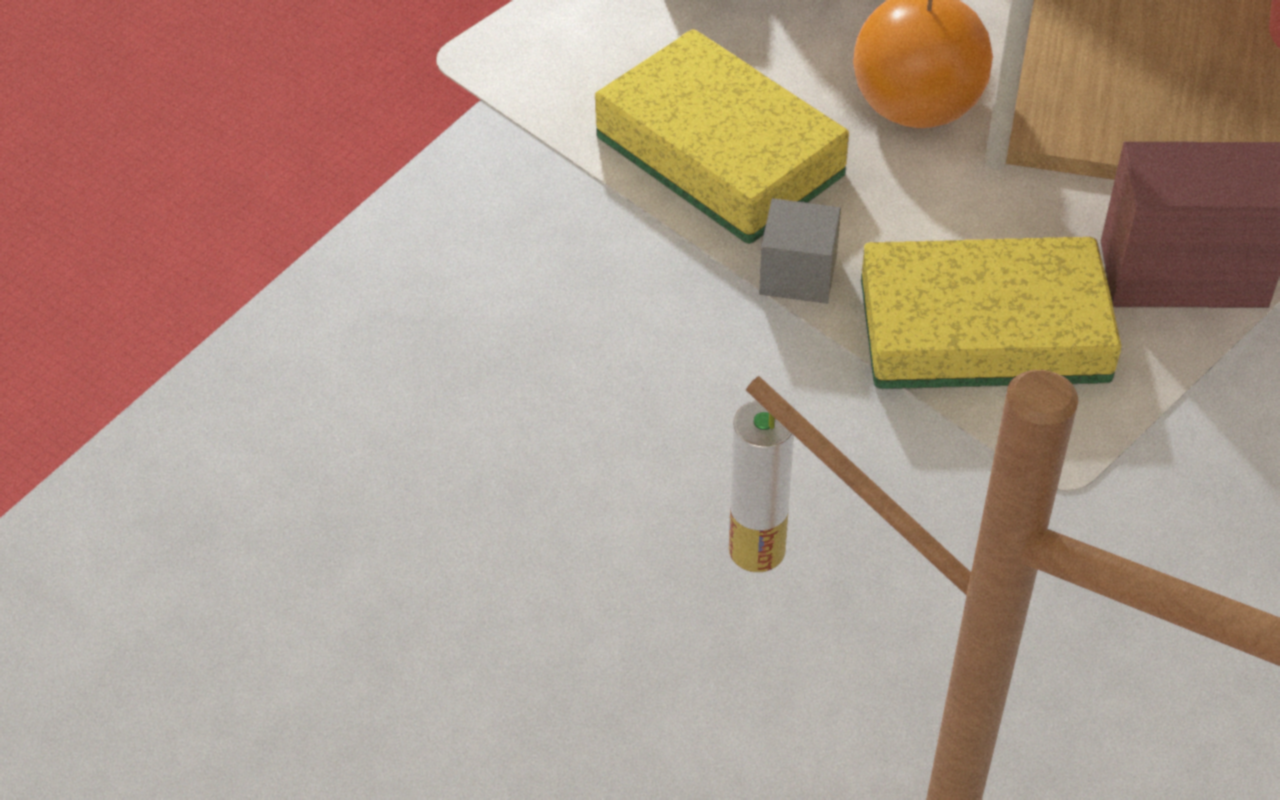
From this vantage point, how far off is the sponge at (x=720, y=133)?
approximately 39.8 inches

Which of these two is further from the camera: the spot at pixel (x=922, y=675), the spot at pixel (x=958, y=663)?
the spot at pixel (x=922, y=675)

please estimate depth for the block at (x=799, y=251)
approximately 37.6 inches

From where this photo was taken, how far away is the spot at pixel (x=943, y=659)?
approximately 33.6 inches

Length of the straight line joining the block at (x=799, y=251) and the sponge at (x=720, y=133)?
approximately 3.6 inches

